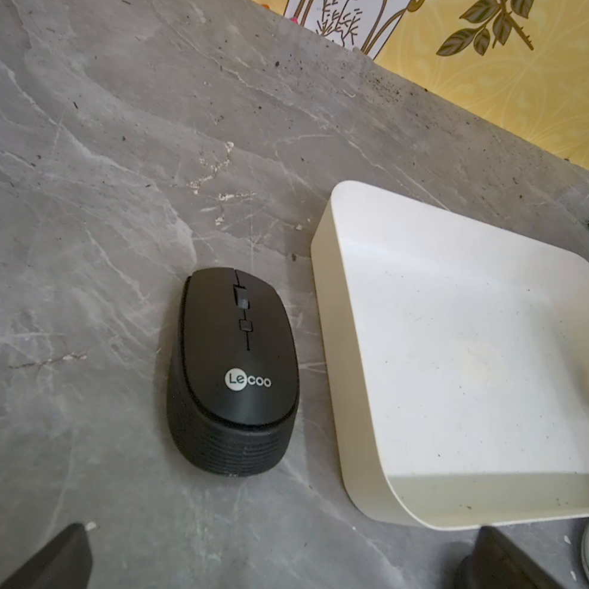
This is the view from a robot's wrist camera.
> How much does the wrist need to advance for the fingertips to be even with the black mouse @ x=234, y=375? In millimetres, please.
78 millimetres or so.
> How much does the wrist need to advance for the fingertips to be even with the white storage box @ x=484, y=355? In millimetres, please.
188 millimetres or so.
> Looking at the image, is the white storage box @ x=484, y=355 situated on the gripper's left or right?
Hmm, right.
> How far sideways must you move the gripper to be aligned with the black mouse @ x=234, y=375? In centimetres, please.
Looks like 1.7 centimetres to the left.
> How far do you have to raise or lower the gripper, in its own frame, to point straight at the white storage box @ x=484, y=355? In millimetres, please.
It's 64 millimetres down.
